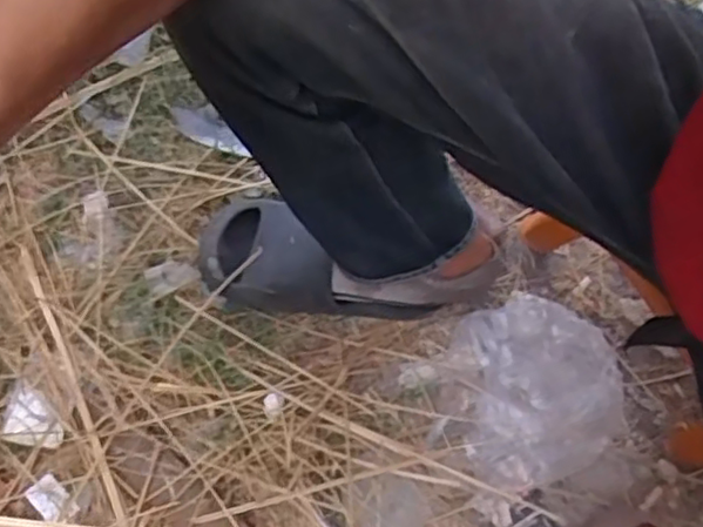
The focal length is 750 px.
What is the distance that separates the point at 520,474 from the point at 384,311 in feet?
0.73

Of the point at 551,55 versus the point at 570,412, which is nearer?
the point at 551,55

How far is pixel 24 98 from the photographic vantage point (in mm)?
291

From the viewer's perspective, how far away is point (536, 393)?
0.76m

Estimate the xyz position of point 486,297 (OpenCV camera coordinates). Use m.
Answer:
(0.153, 0.039, 0.850)

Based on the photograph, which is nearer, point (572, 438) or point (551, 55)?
point (551, 55)

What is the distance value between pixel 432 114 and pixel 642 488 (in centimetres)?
53.7

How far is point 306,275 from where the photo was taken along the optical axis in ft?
2.59

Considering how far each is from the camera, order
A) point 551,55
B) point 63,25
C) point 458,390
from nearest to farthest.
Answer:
point 63,25, point 551,55, point 458,390

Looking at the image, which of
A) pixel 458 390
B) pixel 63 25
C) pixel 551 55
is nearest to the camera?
pixel 63 25

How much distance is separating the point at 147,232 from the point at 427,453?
0.38 metres

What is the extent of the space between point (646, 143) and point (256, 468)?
0.48m

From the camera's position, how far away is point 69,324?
78.4 cm

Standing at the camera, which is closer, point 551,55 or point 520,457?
point 551,55

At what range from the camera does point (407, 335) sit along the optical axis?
0.83 m

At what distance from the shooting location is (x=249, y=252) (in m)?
0.78

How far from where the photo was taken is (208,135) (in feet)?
2.81

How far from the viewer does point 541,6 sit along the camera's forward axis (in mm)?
452

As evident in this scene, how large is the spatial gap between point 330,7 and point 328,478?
0.50 m

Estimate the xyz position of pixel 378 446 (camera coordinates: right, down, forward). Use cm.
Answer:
(2.8, 18.9, 76.9)

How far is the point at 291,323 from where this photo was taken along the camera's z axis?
2.731 ft

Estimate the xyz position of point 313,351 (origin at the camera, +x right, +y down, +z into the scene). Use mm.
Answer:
(-42, 97, 822)

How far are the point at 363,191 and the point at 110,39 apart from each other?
0.31 meters
